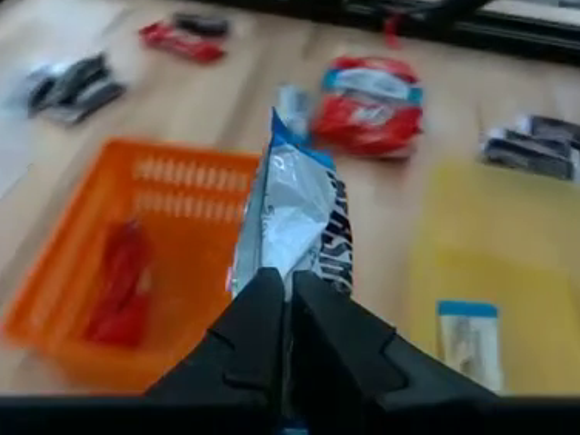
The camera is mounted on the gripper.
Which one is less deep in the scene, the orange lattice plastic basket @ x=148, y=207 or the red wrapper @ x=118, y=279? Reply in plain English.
Comparing the orange lattice plastic basket @ x=148, y=207 with the red wrapper @ x=118, y=279, the nearer to the camera is the red wrapper.
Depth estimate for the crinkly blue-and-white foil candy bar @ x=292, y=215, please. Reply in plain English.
Along the camera's viewing axis, the crinkly blue-and-white foil candy bar @ x=292, y=215 is 120 millimeters out.
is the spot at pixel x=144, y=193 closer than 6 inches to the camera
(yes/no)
No
